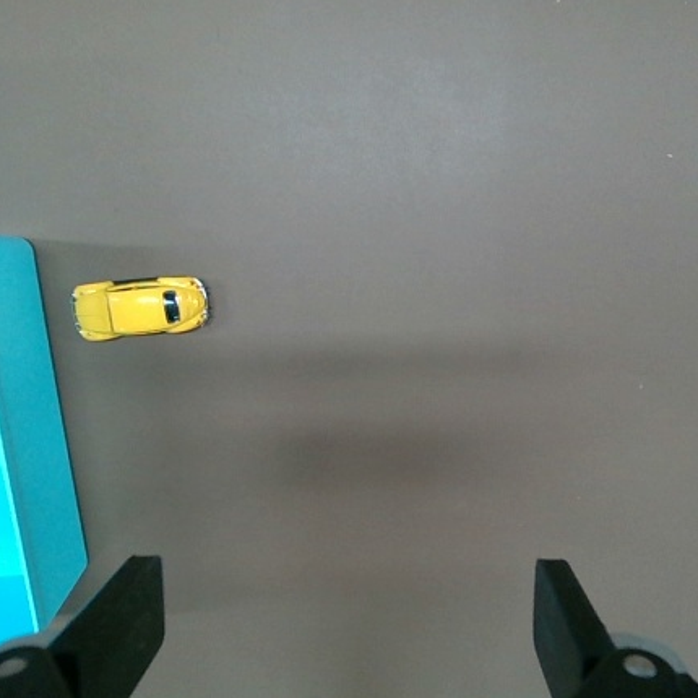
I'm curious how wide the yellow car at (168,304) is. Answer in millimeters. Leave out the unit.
44

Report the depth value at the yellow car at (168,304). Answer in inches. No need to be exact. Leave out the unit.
20

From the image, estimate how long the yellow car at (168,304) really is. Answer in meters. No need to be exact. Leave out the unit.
0.11

